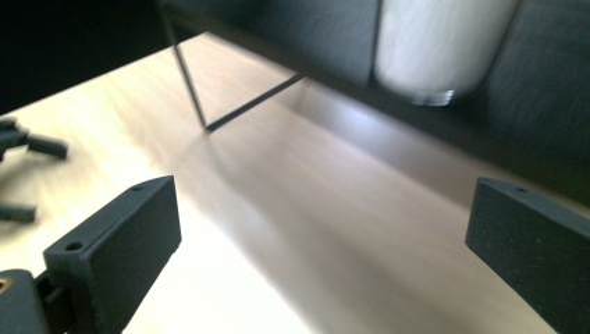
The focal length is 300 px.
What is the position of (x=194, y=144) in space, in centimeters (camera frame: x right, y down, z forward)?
(-12.9, -2.9, 38.8)

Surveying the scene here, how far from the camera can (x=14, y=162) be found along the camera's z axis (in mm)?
368

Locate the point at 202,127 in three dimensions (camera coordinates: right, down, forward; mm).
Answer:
(-125, -53, 410)

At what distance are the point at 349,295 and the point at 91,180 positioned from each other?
0.308 metres

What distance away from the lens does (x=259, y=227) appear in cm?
29.3

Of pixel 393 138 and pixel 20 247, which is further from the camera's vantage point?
pixel 393 138

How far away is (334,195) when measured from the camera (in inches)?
12.60

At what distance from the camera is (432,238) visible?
0.280m

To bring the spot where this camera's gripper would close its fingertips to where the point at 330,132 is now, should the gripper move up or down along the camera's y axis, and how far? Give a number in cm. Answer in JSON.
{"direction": "up", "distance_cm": 5.1}

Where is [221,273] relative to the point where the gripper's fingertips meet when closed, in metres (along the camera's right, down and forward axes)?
(-0.071, 0.085, 0.147)

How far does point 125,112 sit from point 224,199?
24.4cm

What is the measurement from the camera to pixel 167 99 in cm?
46.6

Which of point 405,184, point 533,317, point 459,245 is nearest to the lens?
point 533,317

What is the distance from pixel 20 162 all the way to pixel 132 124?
0.438ft

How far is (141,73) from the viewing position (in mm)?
532

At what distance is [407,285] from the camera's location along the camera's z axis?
0.248m

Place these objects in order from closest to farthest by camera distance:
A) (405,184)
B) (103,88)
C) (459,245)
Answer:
1. (459,245)
2. (405,184)
3. (103,88)

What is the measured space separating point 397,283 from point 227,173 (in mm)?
209

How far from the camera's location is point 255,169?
351 millimetres

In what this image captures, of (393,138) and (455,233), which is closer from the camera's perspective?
(455,233)

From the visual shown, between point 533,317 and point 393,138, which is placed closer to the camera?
point 533,317

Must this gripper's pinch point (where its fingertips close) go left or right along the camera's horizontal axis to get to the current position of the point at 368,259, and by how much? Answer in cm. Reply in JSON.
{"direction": "right", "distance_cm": 5.6}

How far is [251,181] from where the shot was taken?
33.7cm

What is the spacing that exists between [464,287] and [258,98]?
346 millimetres

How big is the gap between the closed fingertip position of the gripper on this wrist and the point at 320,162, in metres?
0.247

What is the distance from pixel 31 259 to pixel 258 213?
0.681ft

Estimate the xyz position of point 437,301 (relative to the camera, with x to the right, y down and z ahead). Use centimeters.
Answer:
(11.4, 10.7, 23.8)
